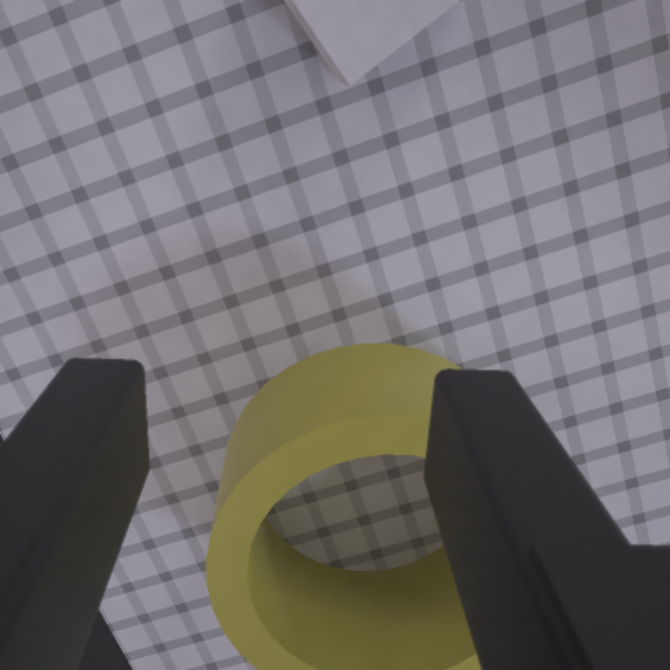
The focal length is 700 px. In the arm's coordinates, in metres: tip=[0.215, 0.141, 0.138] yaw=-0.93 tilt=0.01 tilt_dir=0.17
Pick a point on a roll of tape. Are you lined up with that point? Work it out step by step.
Roll of tape: at (298, 589)
Going straight down, the gripper lands at: (292, 257)
Offset right in the picture: about 0.005 m
Offset up in the picture: about -0.106 m
Picture right, in the arm's axes = (cos(yaw), sin(yaw)) = (cos(-0.93), sin(-0.93)) = (0.598, -0.802)
Picture up, in the arm's axes = (-sin(yaw), cos(yaw)) = (0.802, 0.598)
Move = offset right * picture right + offset up * picture up = 0.005 * (0.598, -0.802) + (-0.106) * (0.802, 0.598) = (-0.082, -0.067) m
Goal = tip + move = (0.215, 0.141) + (-0.082, -0.067) = (0.133, 0.074) m
Length of the move = sqrt((-0.082)^2 + (-0.067)^2) = 0.106 m
Lined up (within 0.02 m)? 0.106 >= 0.02, so no
